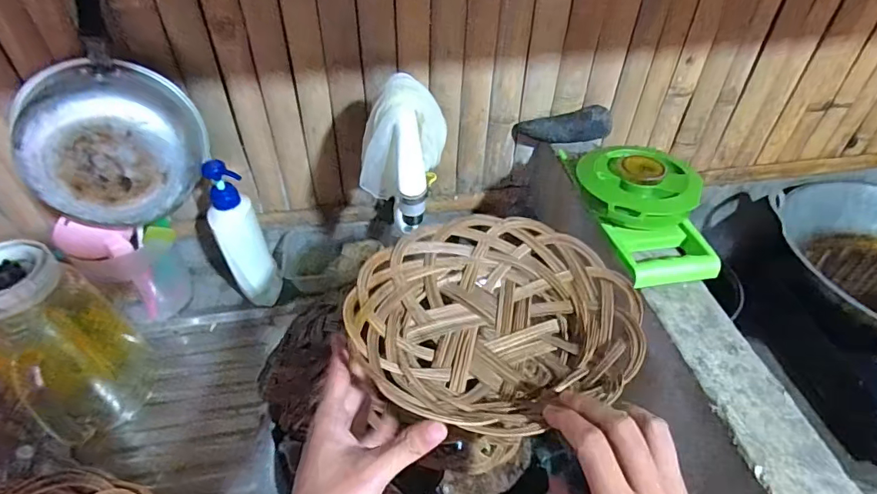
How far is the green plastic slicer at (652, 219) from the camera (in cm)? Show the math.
Opposite edges: (627, 146), (659, 286)
Physical span ≈ 17.0 cm
Span in the image = sqrt((659 - 627)^2 + (286 - 146)^2) = 144 px
Focal length ≈ 490 px
Depth = focal length * physical span / span in the image = 490 * 17.0 / 144 = 57.8 cm
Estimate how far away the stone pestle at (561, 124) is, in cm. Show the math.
Opposite edges: (511, 136), (611, 119)
Physical span ≈ 15.3 cm
Span in the image = sqrt((611 - 511)^2 + (136 - 119)^2) = 101 px
Depth = focal length * physical span / span in the image = 490 * 15.3 / 101 = 74.2 cm
